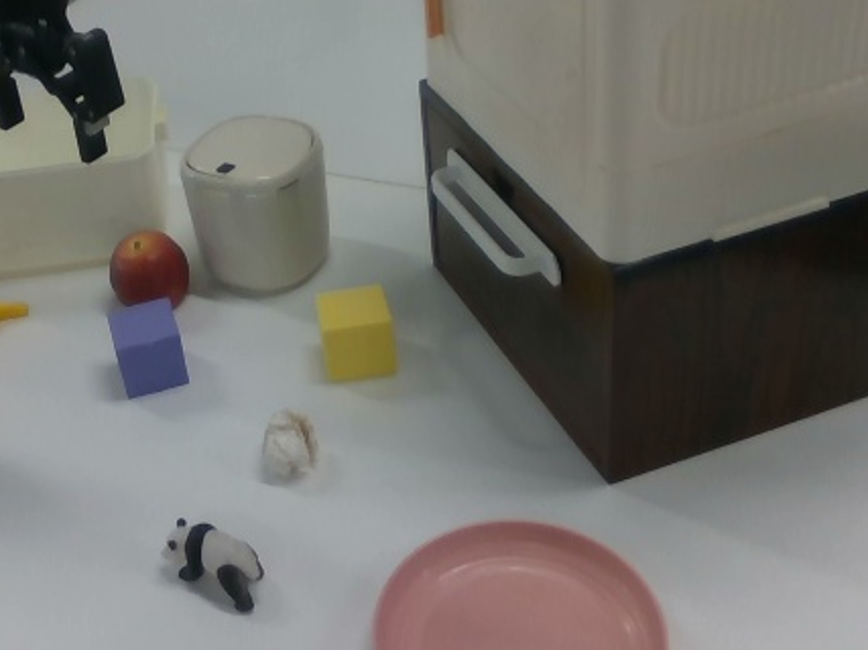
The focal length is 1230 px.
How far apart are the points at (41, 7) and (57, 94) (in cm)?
6.4
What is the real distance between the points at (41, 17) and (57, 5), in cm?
1.5
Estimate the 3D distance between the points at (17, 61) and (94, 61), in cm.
7.5
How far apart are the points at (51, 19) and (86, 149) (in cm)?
9.9
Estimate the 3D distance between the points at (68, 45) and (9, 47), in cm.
6.9
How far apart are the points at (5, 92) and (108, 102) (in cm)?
11.7
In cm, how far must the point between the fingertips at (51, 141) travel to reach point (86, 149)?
5.2
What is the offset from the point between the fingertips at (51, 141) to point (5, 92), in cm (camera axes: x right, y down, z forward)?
-3.7, -3.7, 0.6
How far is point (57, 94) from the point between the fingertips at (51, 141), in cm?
7.2
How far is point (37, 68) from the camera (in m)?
0.862
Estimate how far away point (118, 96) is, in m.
0.865
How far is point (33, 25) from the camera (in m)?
0.849
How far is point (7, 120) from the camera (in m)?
0.947
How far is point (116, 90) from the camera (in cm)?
86.3
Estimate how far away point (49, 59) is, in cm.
86.0
